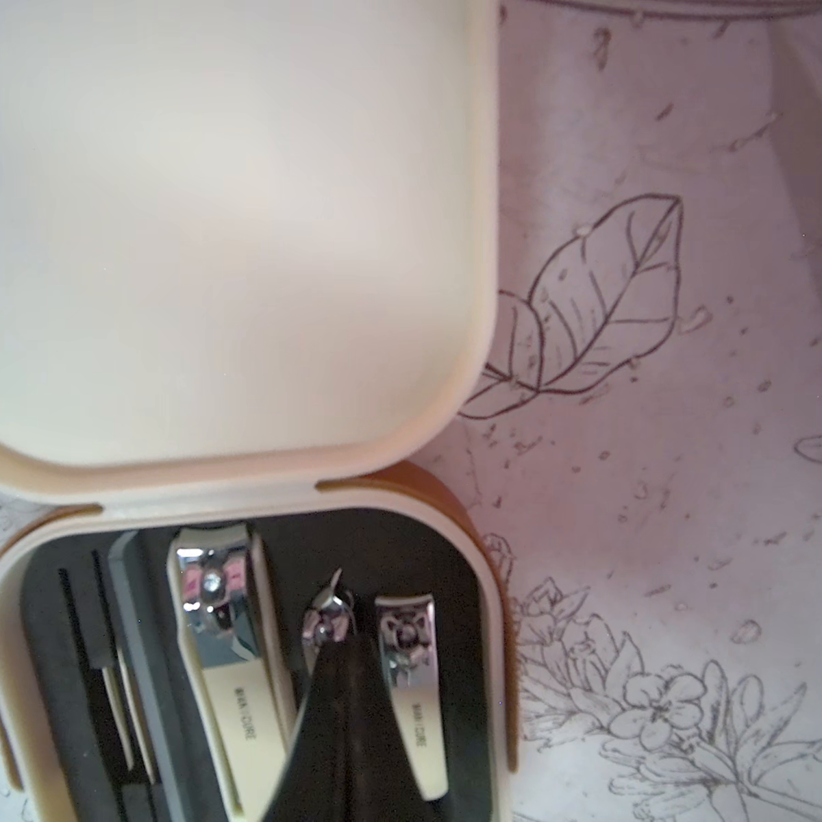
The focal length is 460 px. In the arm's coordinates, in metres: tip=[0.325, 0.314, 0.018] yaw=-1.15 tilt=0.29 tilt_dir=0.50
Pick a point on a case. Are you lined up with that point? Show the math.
Case: pixel (152, 249)
Where the gripper would land: (349, 613)
Offset right in the image ≈ -0.030 m
Offset up in the image ≈ 0.075 m
Image right, in the arm's axes = (cos(yaw), sin(yaw)) = (cos(-1.15), sin(-1.15)) = (0.408, -0.913)
Image up, in the arm's axes = (-sin(yaw), cos(yaw)) = (0.913, 0.408)
Move = offset right · image right + offset up · image up = -0.030 · (0.408, -0.913) + 0.075 · (0.913, 0.408) = (0.056, 0.058) m
New position = tip + move = (0.325, 0.314) + (0.056, 0.058) = (0.381, 0.372) m
Distance to move = √(0.056² + 0.058²) = 0.081 m
Lined up (within 0.02 m)? 0.081 ≥ 0.02, so no
